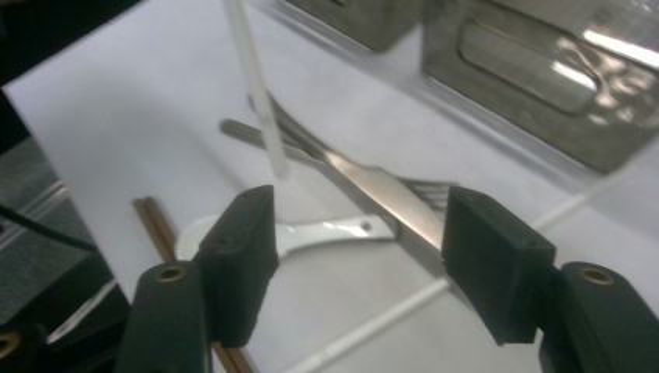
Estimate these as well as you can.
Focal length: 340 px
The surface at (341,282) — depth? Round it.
20 centimetres
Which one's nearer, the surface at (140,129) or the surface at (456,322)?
The surface at (456,322)
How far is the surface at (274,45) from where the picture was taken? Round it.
31 centimetres
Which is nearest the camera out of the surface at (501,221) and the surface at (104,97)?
The surface at (501,221)
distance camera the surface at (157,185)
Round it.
26 centimetres
